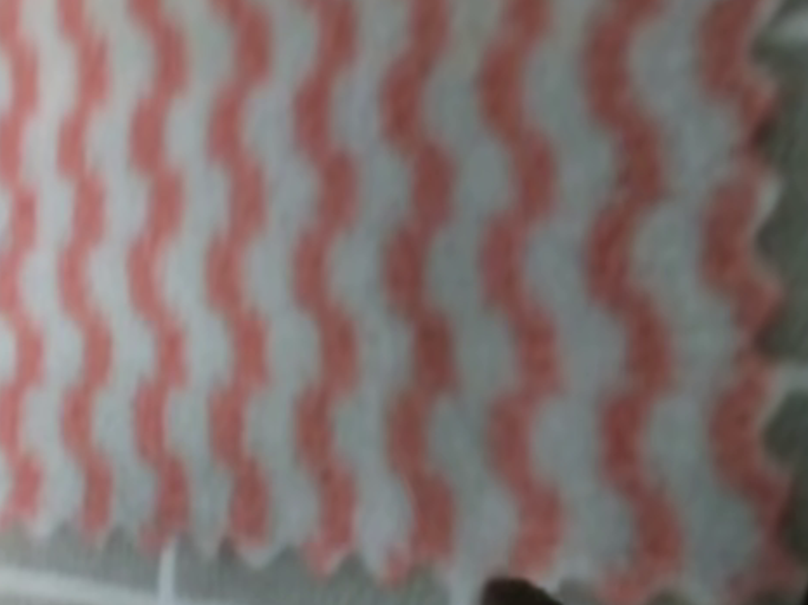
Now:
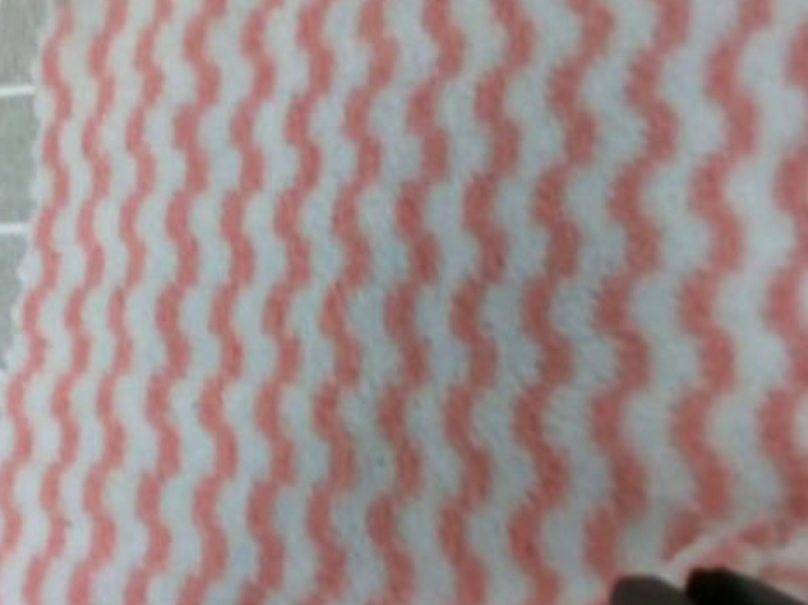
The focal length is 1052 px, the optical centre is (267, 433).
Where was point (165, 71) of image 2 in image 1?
out of view
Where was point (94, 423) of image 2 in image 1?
out of view
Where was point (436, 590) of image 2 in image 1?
[210, 78]
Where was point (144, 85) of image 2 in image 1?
out of view
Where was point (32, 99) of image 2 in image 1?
out of view
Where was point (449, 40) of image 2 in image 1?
out of view
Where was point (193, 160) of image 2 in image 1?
out of view
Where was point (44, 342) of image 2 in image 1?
out of view
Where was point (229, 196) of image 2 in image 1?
out of view
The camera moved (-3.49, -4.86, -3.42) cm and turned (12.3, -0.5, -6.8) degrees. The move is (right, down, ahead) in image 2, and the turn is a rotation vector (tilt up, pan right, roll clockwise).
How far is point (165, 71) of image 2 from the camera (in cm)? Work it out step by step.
Same point in image 1: out of view, so can't triangulate
Depth ~ 25.8 cm
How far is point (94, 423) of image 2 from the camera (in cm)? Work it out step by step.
Same point in image 1: out of view, so can't triangulate
Depth ~ 24.9 cm
